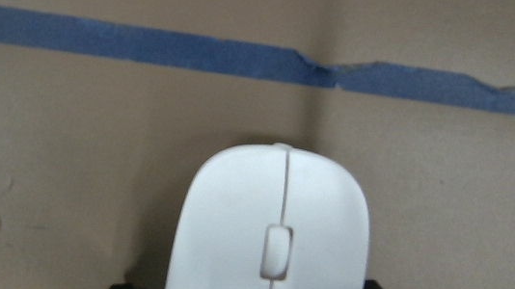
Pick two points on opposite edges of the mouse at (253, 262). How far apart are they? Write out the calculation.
Physical span ~ 5.4 cm
Edge pixels: (173, 248), (362, 282)
Apparent span = sqrt((362 - 173)**2 + (282 - 248)**2) = 192 px
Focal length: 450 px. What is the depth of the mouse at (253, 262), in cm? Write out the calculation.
Distance from the camera = focal length * physical span / apparent span = 450 * 5.4 / 192 = 12.7 cm
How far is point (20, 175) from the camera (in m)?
0.136
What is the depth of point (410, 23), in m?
0.129
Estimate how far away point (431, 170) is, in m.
0.143
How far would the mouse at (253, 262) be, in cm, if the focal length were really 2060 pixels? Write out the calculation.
Distance from the camera = focal length * physical span / apparent span = 2060 * 5.4 / 192 = 57.9 cm
